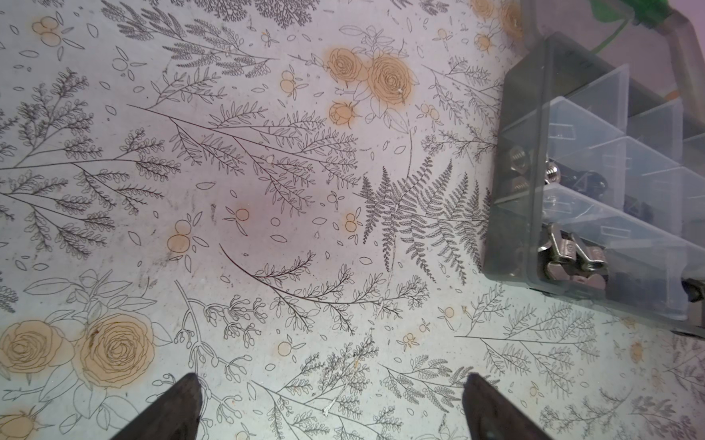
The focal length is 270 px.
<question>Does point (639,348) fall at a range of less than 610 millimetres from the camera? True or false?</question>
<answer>true</answer>
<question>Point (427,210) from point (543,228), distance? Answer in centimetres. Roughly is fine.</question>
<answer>around 12 centimetres</answer>
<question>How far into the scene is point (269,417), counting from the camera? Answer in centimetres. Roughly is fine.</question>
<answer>around 17 centimetres</answer>
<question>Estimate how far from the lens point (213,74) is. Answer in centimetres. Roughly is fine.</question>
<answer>around 19 centimetres</answer>
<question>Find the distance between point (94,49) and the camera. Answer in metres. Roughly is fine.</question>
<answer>around 0.16 metres</answer>
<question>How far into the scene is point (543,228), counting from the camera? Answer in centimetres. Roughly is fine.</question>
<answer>around 26 centimetres</answer>
